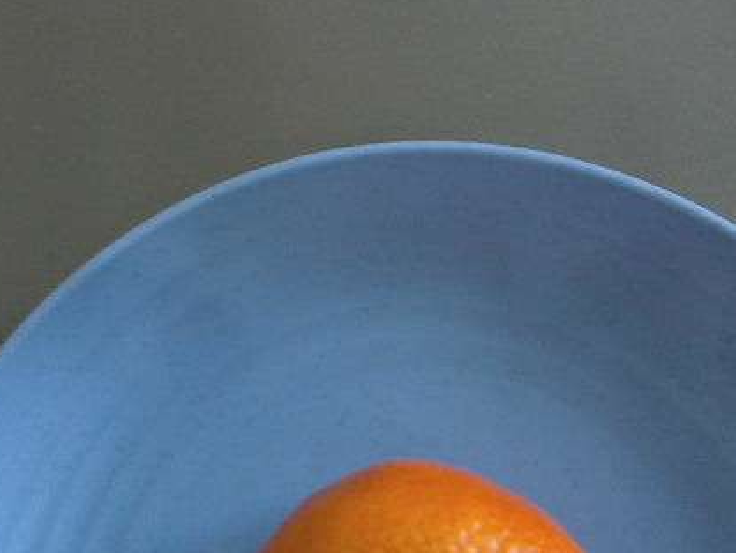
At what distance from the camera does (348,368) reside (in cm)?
19.5

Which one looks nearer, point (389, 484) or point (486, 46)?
point (389, 484)

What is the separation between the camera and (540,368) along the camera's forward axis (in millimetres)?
191

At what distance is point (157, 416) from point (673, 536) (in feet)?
0.390

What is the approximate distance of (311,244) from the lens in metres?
0.188

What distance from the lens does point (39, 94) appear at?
0.222m

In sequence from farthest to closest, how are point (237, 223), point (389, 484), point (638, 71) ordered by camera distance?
point (638, 71) → point (237, 223) → point (389, 484)

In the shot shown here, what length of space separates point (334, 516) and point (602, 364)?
7.7 centimetres

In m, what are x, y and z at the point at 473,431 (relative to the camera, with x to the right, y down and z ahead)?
(0.024, 0.036, 0.192)

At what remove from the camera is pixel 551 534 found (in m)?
0.147

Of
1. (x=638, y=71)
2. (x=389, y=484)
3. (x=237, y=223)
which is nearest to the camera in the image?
(x=389, y=484)

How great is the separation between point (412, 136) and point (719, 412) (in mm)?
97

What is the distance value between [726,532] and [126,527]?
13.4cm

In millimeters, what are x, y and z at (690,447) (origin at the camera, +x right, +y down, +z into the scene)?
(71, 38, 184)

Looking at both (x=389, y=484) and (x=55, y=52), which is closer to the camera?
(x=389, y=484)

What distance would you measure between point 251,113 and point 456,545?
0.127 meters

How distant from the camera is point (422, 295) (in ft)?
0.632

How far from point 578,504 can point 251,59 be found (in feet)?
0.457

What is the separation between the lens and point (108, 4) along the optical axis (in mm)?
226

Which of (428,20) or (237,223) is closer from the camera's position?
(237,223)

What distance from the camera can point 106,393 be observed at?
188 mm

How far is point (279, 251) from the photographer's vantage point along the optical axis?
0.616 ft

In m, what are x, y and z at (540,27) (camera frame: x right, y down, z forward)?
(0.046, -0.066, 0.215)
